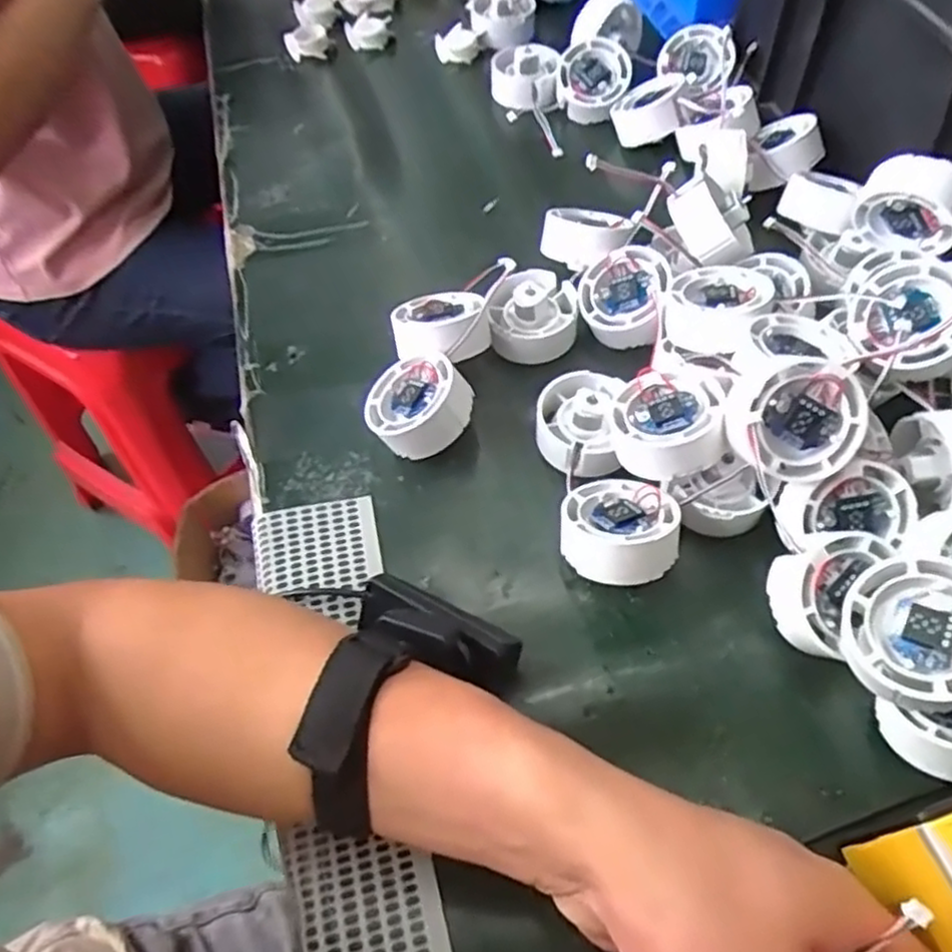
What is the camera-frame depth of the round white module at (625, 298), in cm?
42.5
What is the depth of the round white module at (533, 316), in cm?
43.5
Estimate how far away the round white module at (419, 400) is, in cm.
39.3
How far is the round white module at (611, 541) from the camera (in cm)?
34.6
